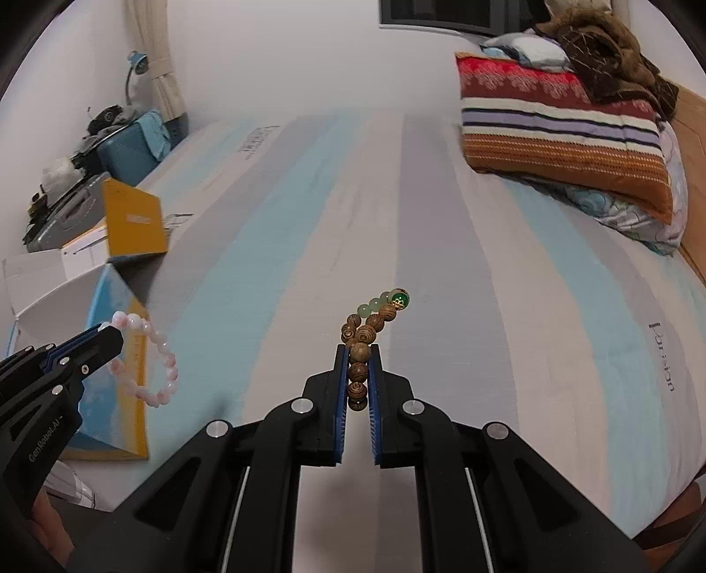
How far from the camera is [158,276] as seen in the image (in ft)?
1.311

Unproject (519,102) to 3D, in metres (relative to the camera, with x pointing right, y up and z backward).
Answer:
(0.428, 0.499, -0.513)

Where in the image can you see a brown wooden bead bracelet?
(366,335)

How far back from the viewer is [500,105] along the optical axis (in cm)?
54.5

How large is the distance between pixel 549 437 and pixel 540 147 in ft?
2.151

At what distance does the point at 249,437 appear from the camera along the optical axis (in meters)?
0.066

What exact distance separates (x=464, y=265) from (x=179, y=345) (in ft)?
1.420

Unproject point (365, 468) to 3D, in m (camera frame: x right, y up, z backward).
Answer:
(0.005, -0.173, -0.217)

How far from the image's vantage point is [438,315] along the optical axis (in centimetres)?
33.5

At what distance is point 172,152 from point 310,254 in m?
1.027

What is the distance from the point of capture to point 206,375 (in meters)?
0.277

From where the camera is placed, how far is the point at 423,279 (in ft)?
1.247

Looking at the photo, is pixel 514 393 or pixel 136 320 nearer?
pixel 136 320

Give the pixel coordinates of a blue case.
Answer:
(133, 150)

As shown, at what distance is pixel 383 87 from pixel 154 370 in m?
1.160

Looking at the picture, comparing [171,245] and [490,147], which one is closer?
[171,245]

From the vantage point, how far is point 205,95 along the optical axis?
894mm

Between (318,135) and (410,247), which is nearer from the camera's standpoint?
(410,247)

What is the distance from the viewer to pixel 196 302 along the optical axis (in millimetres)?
355
